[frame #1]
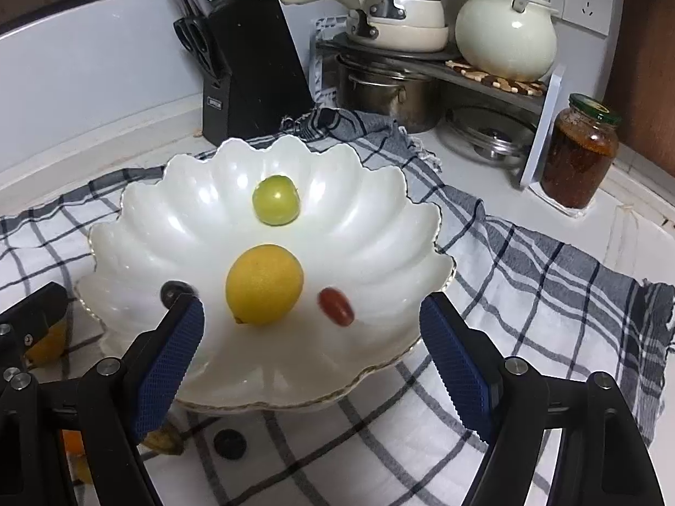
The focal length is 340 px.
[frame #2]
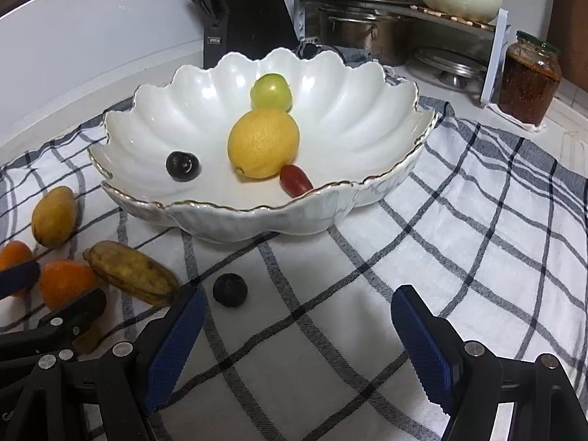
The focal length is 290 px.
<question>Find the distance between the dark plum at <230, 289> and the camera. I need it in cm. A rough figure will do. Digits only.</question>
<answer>16</answer>
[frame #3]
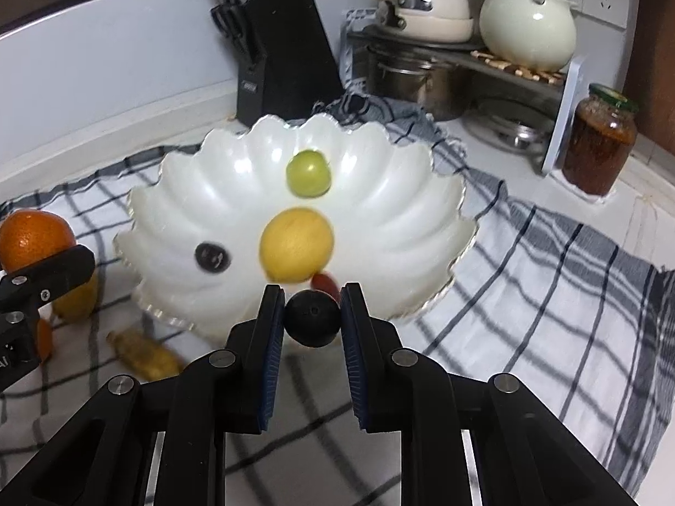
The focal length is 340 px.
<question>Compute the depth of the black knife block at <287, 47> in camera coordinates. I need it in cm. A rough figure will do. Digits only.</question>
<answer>44</answer>
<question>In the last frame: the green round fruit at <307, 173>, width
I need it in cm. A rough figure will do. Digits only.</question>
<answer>5</answer>
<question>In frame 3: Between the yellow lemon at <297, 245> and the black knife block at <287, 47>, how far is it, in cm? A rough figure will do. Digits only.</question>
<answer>32</answer>
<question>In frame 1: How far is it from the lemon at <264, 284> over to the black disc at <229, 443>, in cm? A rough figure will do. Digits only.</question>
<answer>11</answer>
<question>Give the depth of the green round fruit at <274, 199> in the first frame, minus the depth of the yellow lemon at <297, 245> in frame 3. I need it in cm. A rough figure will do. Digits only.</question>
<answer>8</answer>
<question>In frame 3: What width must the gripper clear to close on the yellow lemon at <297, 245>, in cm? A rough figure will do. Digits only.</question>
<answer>6</answer>
